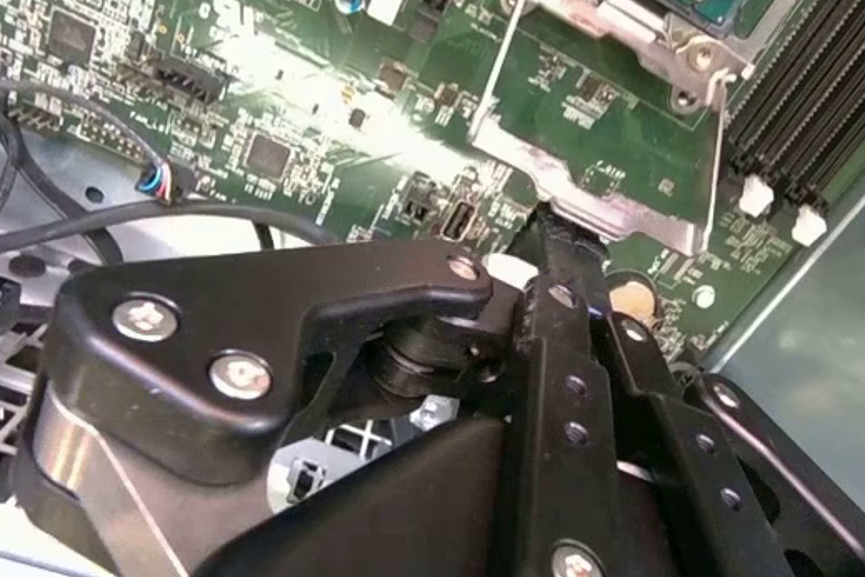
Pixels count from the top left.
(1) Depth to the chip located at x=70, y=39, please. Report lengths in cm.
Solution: 17.8
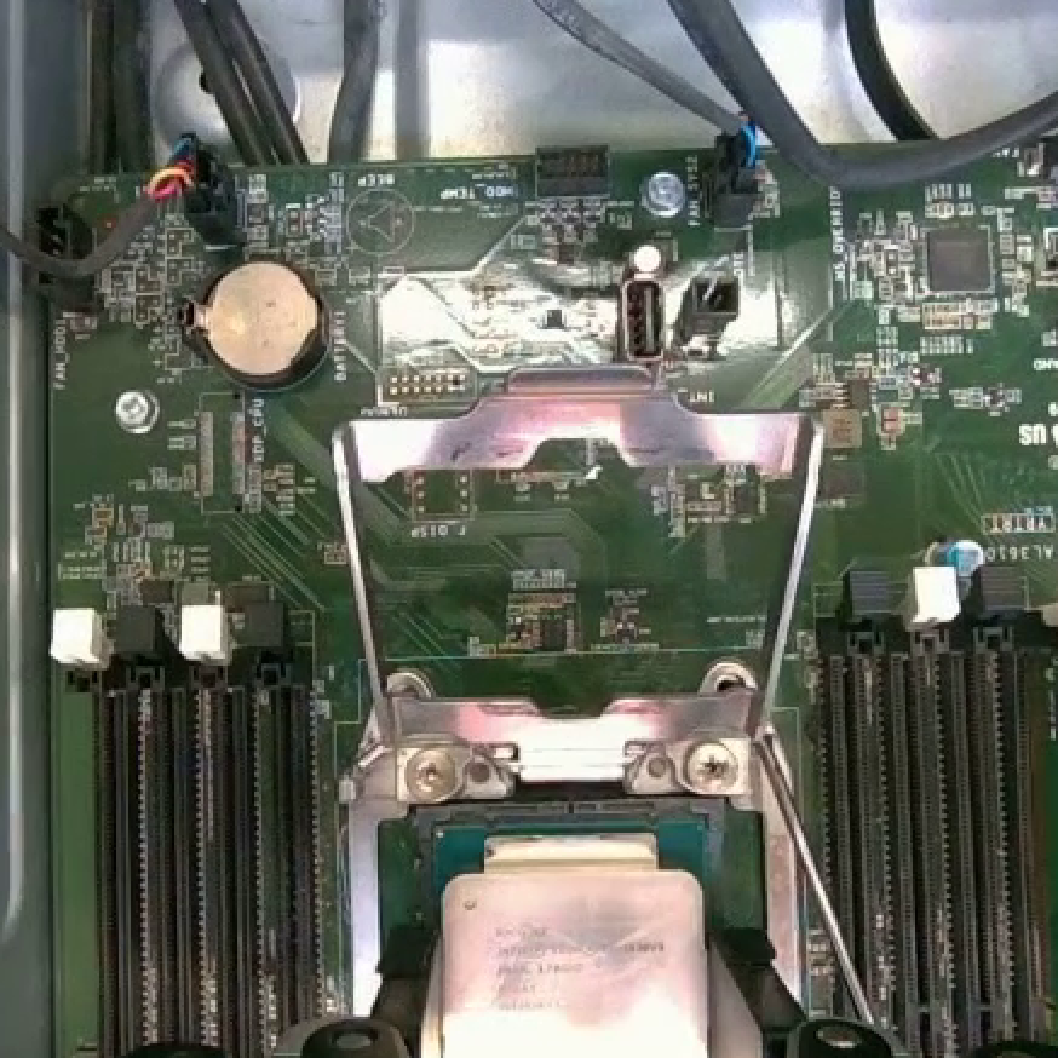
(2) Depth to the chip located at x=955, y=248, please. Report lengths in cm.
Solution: 16.8
